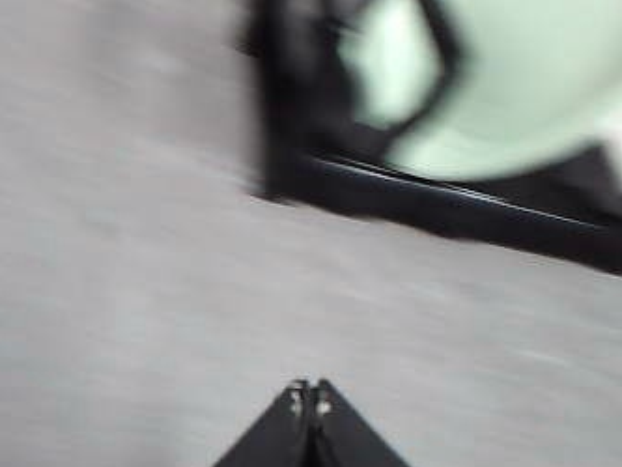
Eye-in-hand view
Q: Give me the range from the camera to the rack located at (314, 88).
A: 0.298 meters
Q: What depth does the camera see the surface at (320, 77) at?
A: 0.295 meters
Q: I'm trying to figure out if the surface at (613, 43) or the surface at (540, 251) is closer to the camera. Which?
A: the surface at (613, 43)
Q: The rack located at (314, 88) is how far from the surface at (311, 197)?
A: 0.050 meters
